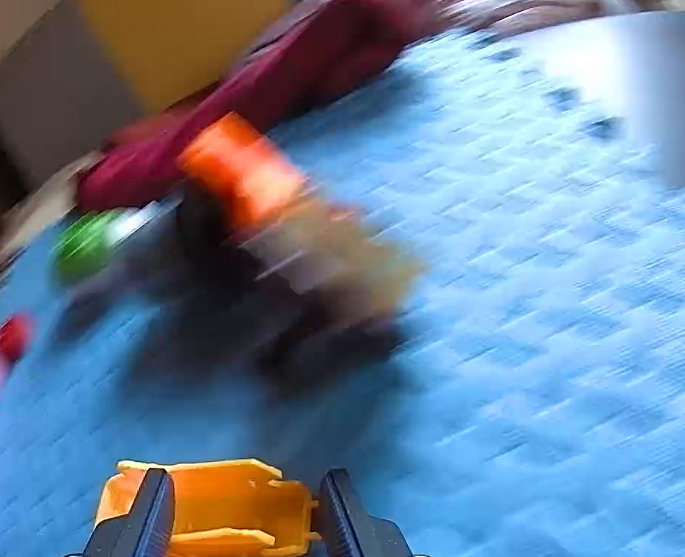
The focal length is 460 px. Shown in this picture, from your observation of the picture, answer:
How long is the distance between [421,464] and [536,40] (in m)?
0.392

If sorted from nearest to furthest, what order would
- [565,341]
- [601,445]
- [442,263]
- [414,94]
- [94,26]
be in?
[601,445]
[565,341]
[442,263]
[414,94]
[94,26]

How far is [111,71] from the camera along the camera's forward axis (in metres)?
0.822

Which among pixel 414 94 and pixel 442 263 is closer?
pixel 442 263

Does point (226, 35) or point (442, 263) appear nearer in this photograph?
point (442, 263)

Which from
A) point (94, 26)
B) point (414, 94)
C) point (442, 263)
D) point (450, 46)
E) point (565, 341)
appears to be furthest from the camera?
point (94, 26)

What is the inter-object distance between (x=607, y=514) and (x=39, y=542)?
218 millimetres

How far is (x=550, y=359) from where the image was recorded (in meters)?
0.131

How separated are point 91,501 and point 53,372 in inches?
4.61

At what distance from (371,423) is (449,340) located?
1.52 inches

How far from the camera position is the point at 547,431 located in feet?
0.378

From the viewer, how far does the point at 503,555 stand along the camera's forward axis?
95 mm

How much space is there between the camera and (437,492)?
11.4 centimetres

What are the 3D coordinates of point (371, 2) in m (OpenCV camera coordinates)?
(0.032, -0.200, 0.285)

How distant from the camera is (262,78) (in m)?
0.309

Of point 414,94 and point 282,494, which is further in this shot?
point 414,94

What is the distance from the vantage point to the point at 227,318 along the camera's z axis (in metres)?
0.201

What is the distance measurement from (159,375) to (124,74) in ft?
2.917

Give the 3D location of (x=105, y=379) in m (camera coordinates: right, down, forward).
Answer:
(-0.120, 0.050, 0.205)

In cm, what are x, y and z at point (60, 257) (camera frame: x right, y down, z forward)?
(-17.7, -1.9, 25.0)

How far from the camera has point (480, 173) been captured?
0.211 meters

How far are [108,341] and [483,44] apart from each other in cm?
36.9

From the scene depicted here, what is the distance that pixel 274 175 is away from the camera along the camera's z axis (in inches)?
7.37
